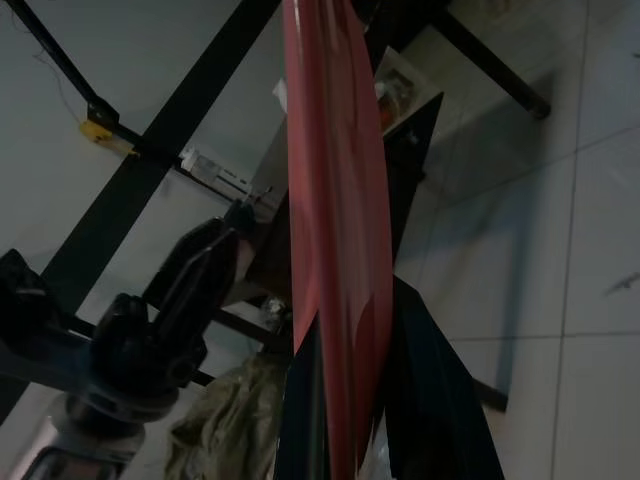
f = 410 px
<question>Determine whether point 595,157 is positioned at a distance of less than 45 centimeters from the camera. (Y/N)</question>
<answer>N</answer>
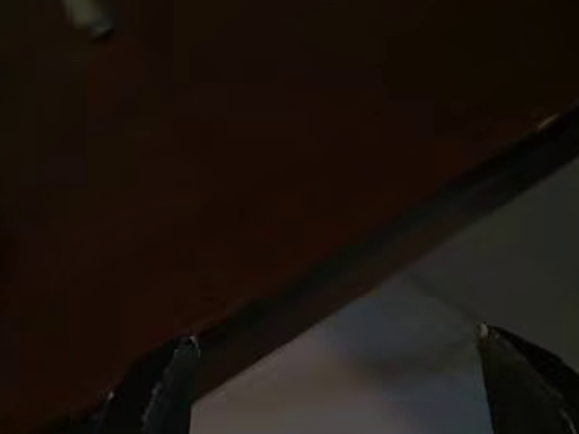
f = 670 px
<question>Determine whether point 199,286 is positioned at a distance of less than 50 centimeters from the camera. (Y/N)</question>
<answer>Y</answer>
